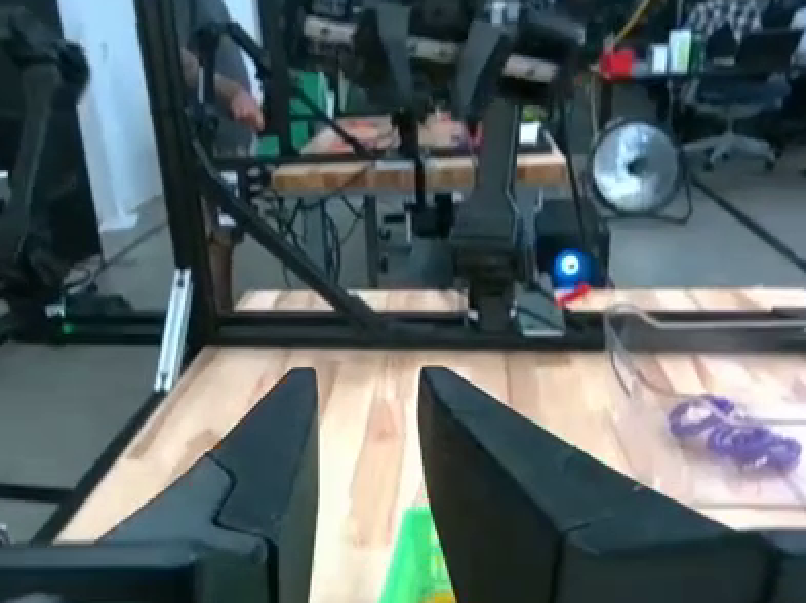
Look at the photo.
Sideways adjustment for the green tray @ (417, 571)? Measure in cm. Roughly is fine.
Answer:
right 6 centimetres
Vertical misalignment, gripper frame, to the green tray: how much and which way? Measure in cm. Roughly is fine.
Answer:
down 28 centimetres
How far does the arm still need to advance before the fingertips are even with the green tray? Measure in cm. Roughly is fine.
Answer:
26 centimetres
